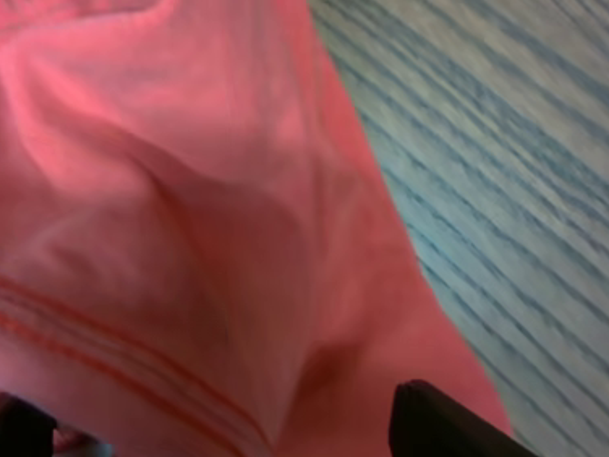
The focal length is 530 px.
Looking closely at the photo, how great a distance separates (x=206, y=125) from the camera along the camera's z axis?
0.102 meters

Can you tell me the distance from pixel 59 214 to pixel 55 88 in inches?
1.03

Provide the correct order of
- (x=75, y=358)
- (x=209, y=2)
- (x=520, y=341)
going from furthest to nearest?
(x=520, y=341) → (x=209, y=2) → (x=75, y=358)

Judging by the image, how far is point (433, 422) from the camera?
0.272 ft

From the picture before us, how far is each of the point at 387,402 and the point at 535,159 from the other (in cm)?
8.9

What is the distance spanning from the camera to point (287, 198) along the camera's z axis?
11.4 centimetres

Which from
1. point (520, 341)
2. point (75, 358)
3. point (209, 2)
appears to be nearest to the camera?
point (75, 358)

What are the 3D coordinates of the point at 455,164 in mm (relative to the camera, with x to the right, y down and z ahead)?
(45, -19, 167)

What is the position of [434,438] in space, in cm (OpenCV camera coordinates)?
(1.9, 3.1, 8.2)

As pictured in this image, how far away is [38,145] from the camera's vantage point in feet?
0.300

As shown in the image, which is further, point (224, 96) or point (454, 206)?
point (454, 206)

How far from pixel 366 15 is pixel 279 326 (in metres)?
0.106

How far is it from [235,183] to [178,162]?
1.3cm

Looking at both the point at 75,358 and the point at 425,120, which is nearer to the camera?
the point at 75,358

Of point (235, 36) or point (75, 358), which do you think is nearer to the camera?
point (75, 358)

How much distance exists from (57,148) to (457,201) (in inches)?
4.63

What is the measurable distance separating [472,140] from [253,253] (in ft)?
0.295

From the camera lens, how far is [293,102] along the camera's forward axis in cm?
11.5

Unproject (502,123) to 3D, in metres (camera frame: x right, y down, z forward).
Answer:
(0.059, -0.032, 0.169)

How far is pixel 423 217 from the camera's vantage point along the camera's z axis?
0.165 metres

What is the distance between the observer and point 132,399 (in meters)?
0.080

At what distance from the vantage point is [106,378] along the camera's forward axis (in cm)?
7.9

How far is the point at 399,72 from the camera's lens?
0.547 feet
